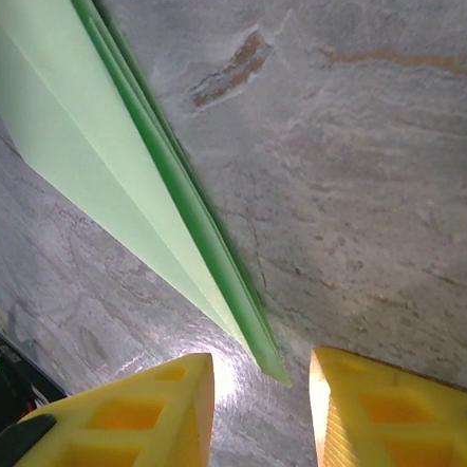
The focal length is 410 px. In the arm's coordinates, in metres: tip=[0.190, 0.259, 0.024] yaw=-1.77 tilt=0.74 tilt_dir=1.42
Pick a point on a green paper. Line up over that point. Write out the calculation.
Green paper: at (79, 110)
Where the gripper would land: (291, 344)
Error right in the picture ≈ -0.077 m
Error up in the picture ≈ 0.047 m
Picture right, in the arm's axes = (cos(yaw), sin(yaw)) = (cos(-1.77), sin(-1.77)) = (-0.198, -0.980)
Picture up, in the arm's axes = (-sin(yaw), cos(yaw)) = (0.980, -0.198)
Move = error right × picture right + error up × picture up = -0.077 × (-0.198, -0.980) + 0.047 × (0.980, -0.198) = (0.061, 0.066) m
Goal = tip + move = (0.190, 0.259) + (0.061, 0.066) = (0.251, 0.325) m
Distance to move = √(0.061² + 0.066²) = 0.090 m
Already lined up (within 0.02 m)? 0.090 ≥ 0.02, so no
